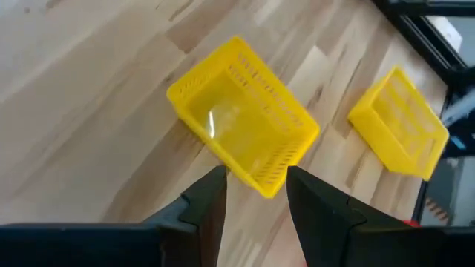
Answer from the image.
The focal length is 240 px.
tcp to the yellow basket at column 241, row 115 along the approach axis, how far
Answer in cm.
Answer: Around 21.6 cm
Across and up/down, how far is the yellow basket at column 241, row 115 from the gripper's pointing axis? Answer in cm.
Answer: 0.8 cm left, then 2.9 cm down
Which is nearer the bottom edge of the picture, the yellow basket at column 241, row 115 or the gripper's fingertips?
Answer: The gripper's fingertips
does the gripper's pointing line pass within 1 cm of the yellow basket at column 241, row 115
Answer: No
